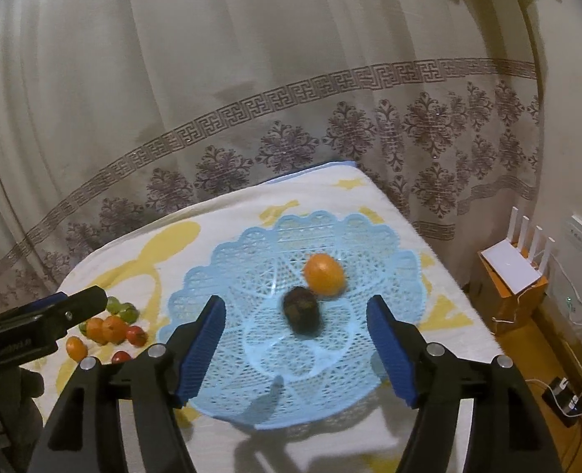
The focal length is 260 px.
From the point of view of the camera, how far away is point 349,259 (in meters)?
0.246

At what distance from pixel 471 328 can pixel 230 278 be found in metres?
0.239

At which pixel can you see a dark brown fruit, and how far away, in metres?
[301,310], 0.203 metres

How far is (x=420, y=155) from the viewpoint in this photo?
50.7 centimetres

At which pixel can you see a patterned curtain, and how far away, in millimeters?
(255, 108), 500 millimeters

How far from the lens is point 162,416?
4.8cm

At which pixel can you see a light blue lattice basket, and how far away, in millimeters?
(384,270), 209 millimeters

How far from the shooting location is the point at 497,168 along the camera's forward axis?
1.988 ft

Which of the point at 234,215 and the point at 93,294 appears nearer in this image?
the point at 93,294

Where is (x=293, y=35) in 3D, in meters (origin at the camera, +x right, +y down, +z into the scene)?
(0.004, -0.417, 0.409)

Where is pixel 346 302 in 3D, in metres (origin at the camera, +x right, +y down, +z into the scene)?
(0.051, 0.061, 0.227)

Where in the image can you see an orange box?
(518, 304)

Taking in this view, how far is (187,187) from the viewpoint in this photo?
586 millimetres

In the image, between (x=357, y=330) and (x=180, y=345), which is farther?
(x=357, y=330)

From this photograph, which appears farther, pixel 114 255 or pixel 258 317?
pixel 114 255

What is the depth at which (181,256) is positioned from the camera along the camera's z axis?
1.313ft

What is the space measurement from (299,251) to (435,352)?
212 millimetres

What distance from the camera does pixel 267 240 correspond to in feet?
0.929

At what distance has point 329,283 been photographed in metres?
0.228

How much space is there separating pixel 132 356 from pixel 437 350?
0.328 m

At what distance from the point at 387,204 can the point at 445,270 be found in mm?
141
